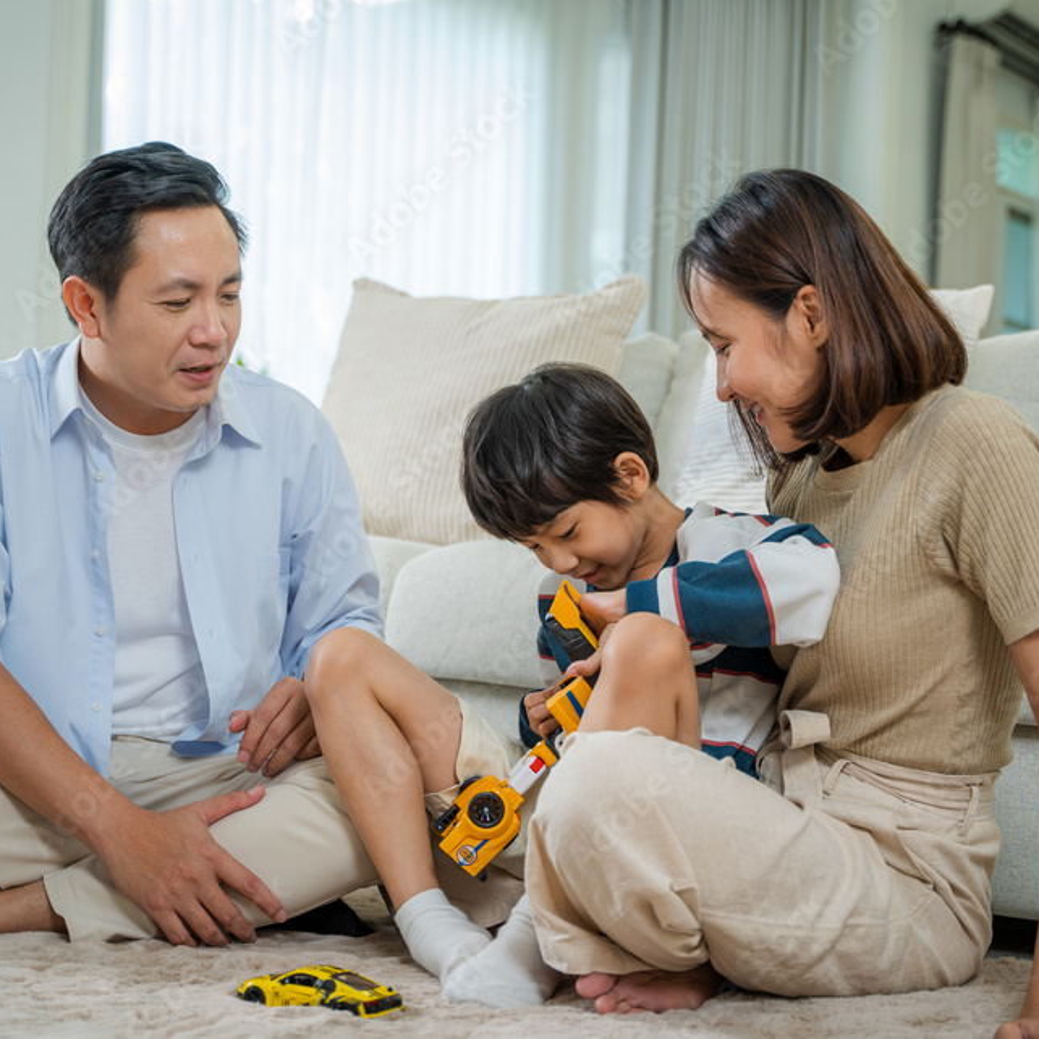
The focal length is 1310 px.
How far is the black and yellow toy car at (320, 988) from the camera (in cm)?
106.4
